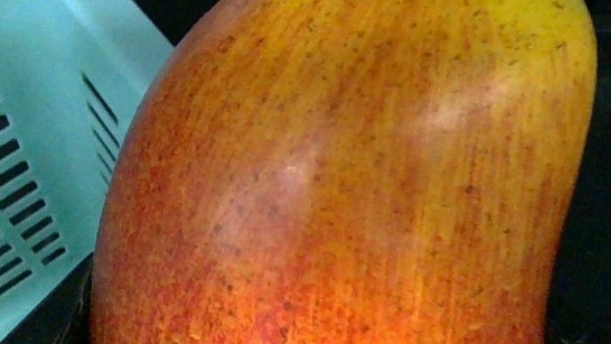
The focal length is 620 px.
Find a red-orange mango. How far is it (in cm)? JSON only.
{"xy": [350, 242], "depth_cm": 5.9}
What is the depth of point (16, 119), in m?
0.241
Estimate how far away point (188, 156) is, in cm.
6.4
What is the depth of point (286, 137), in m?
0.060
